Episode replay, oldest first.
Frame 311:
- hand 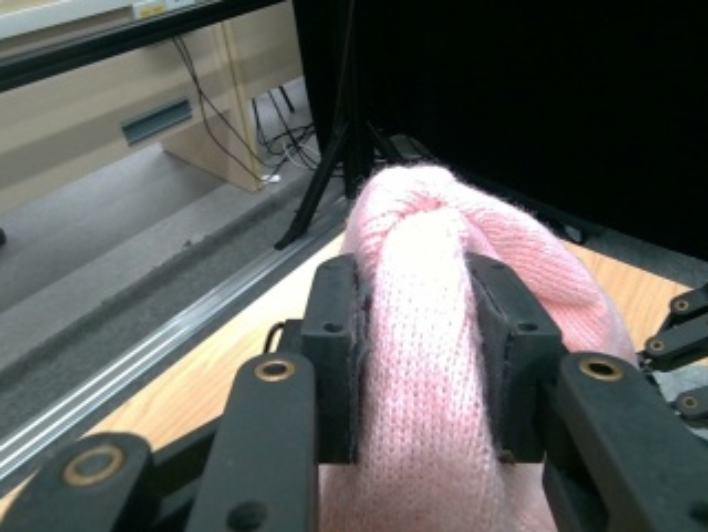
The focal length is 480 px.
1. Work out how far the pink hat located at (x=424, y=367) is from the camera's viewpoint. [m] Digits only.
0.08
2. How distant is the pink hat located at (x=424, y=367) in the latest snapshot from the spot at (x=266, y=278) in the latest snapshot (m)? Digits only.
1.34
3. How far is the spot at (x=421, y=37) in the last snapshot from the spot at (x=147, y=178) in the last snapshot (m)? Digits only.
1.12
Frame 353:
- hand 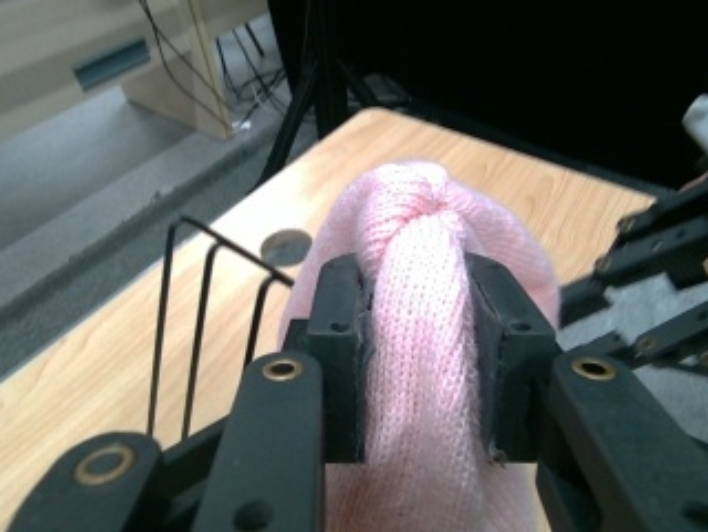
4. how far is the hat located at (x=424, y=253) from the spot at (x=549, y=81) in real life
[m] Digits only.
1.36
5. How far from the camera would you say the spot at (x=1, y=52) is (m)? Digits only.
1.06
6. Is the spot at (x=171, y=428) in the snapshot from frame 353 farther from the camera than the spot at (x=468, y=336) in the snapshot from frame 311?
Yes
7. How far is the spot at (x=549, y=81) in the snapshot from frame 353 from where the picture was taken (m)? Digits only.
1.26
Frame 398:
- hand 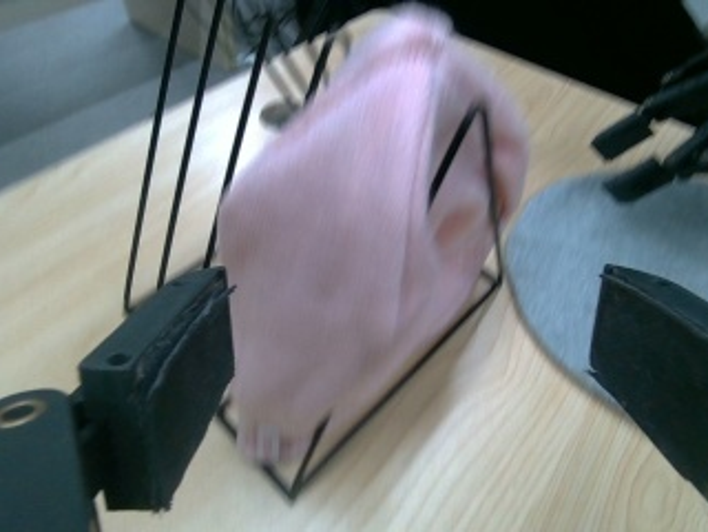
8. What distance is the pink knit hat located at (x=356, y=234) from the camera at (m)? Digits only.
0.14
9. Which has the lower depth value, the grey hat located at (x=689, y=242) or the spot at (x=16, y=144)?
grey hat located at (x=689, y=242)
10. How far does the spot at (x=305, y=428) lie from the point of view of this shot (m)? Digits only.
0.21
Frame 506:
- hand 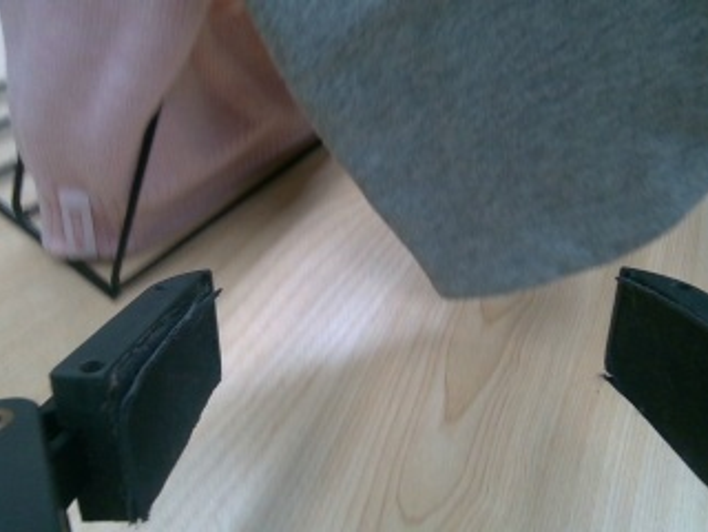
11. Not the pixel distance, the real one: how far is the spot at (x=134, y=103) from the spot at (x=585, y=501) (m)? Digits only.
0.22
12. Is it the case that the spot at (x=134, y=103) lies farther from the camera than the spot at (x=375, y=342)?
No
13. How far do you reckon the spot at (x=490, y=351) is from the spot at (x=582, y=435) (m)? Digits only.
0.05
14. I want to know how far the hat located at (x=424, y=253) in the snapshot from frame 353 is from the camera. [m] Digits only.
0.10
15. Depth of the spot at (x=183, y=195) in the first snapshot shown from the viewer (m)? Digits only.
1.73
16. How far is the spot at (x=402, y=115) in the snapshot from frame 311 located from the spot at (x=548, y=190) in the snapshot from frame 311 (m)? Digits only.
0.55
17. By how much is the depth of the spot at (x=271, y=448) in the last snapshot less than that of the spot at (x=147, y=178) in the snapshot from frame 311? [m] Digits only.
1.65
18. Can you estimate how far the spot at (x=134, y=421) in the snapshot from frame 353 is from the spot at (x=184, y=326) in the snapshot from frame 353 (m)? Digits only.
0.08
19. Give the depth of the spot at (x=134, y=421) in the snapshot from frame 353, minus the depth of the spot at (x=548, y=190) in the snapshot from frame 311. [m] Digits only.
-1.10
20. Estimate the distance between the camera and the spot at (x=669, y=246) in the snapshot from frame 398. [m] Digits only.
0.35
